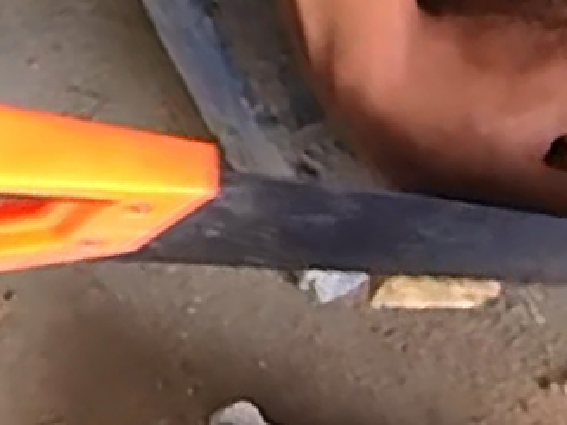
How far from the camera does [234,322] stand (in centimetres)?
52.4

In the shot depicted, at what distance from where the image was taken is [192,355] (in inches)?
20.41

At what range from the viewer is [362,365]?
1.715 feet

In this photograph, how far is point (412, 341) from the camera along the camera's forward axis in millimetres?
528

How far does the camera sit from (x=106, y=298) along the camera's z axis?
526 mm

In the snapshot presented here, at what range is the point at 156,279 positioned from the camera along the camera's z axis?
53.0 cm

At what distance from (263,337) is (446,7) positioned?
0.178m

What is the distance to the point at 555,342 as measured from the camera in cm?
53.2

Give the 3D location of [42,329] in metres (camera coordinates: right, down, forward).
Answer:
(-0.107, 0.052, 0.517)

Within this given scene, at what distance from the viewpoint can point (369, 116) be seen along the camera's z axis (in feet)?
1.289

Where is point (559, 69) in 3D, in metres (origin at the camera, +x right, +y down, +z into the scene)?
(0.089, -0.046, 0.401)

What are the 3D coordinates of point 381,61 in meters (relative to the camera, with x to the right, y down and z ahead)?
(0.031, -0.048, 0.387)

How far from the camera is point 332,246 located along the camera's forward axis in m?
0.376
